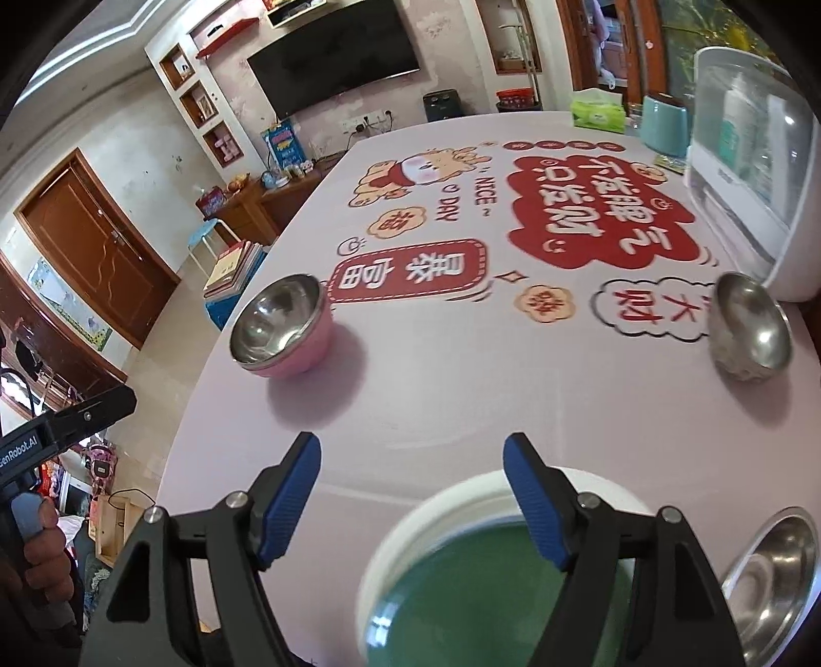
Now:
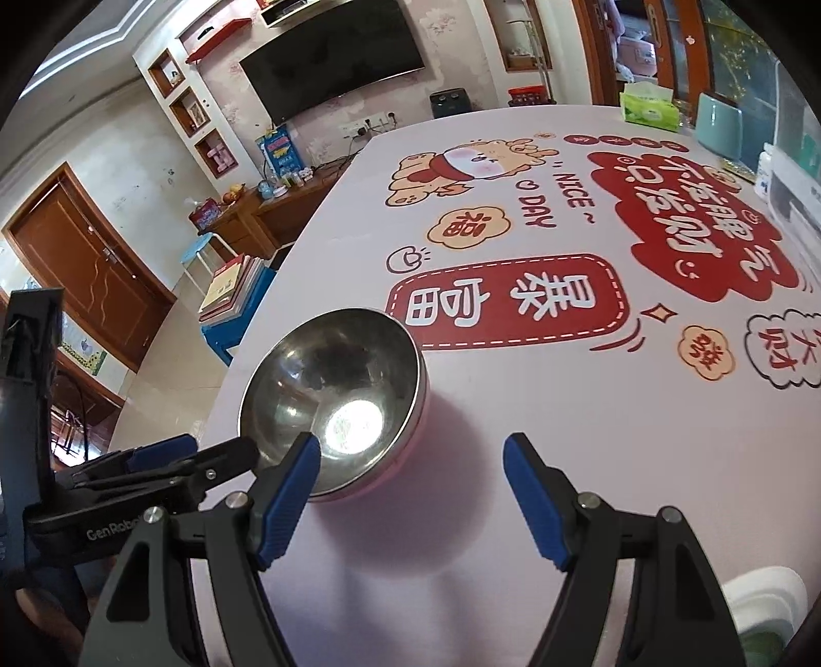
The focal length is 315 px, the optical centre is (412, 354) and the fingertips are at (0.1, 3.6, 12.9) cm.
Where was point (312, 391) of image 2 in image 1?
[272, 320]
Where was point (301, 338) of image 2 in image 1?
[268, 291]
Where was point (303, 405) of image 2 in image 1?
[266, 327]
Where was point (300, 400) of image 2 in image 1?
[265, 324]
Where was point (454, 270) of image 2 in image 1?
[377, 253]
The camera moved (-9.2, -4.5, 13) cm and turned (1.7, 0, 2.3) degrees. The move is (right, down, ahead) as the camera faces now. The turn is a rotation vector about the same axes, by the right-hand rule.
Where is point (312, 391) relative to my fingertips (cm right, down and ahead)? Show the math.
In image 1: (272, 320)
Lens distortion: too large to triangulate
Depth by eye ≈ 19.7 cm
Right of the camera ≈ -6.5 cm
Down from the camera ≈ 2.4 cm
From the fingertips = (right, down, depth) - fingertips = (-6.5, 2.4, 19.7) - (0.1, 3.6, 12.9) = (-6.6, -1.2, 6.8) cm
If I closed now, would that point be between the fingertips? no
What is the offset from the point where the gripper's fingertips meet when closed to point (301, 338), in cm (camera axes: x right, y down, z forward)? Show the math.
In image 1: (268, 291)
Lens distortion: too large to triangulate
Depth by eye ≈ 20.1 cm
Right of the camera ≈ -7.4 cm
Down from the camera ≈ -1.0 cm
From the fingertips = (right, down, depth) - fingertips = (-7.4, -1.0, 20.1) - (0.1, 3.6, 12.9) = (-7.5, -4.6, 7.2) cm
If I closed now, would that point be between the fingertips? no
